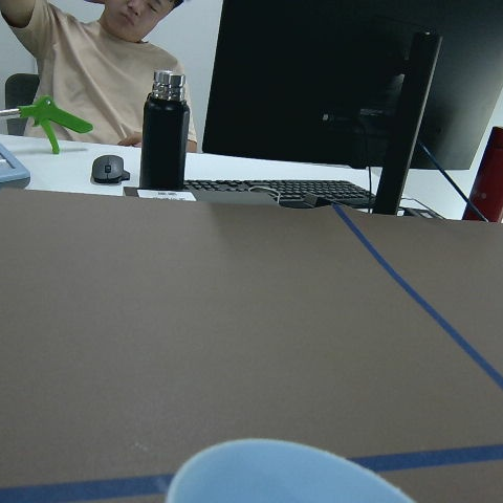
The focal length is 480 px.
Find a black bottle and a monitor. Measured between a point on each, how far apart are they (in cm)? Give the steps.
Black bottle: at (166, 132), depth ≈ 73.1 cm
Monitor: at (364, 74), depth ≈ 70.8 cm
Offset in the image plane ≈ 30.5 cm
Depth offset = 73.1 - 70.8 = 2.3 cm
Total distance = √(offset in the image plane² + depth offset²) = √(30.5² + 2.3²) = 30.6 cm
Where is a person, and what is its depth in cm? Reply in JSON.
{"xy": [112, 63], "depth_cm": 142.0}
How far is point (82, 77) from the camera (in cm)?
137.1
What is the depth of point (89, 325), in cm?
32.6
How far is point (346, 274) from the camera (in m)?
0.47
